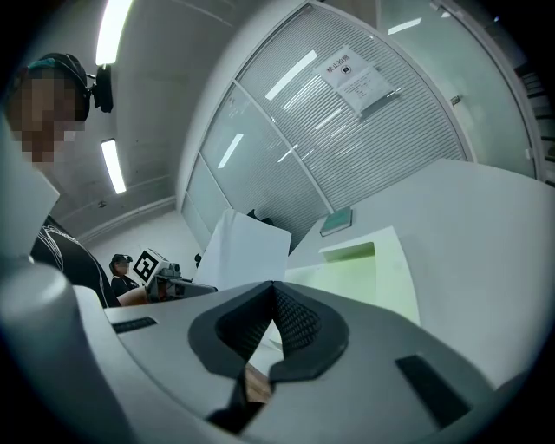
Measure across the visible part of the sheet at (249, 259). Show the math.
Physical size ≈ 20.3 cm
Opposite edges: (208, 243), (284, 273)
Apparent size = √((284 - 208)² + (273 - 243)²) = 82 px
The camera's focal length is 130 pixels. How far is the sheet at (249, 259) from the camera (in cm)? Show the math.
Depth = focal length · physical size / apparent size = 130 · 20.3 / 82 = 32.2 cm
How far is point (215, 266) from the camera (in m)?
0.279
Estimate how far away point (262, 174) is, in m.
1.281
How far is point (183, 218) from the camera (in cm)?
328.5
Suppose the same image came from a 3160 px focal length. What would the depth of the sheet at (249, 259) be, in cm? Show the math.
Depth = focal length · physical size / apparent size = 3160 · 20.3 / 82 = 782.3 cm
